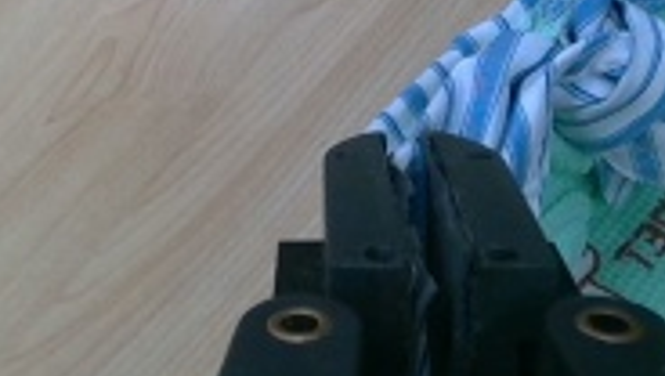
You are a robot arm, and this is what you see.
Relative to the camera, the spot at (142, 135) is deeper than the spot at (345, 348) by 17.5 centimetres.
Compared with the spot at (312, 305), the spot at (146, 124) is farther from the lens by 17.0 centimetres.
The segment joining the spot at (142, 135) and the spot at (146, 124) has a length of 0.4 centimetres.
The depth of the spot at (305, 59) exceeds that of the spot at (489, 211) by 16.3 centimetres.
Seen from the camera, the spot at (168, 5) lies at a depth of 26.4 centimetres.
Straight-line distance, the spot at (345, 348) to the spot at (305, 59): 18.5 centimetres.
